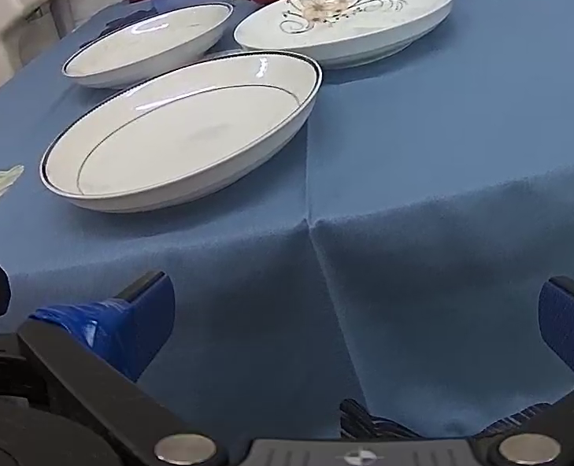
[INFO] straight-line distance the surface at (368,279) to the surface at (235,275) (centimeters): 6.1
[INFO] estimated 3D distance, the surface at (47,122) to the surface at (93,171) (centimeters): 18.4
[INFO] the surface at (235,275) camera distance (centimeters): 27.1
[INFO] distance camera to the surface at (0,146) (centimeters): 48.2
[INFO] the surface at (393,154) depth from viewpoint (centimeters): 28.9
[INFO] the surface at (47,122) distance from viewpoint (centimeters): 49.8
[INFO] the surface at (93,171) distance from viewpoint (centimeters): 35.4
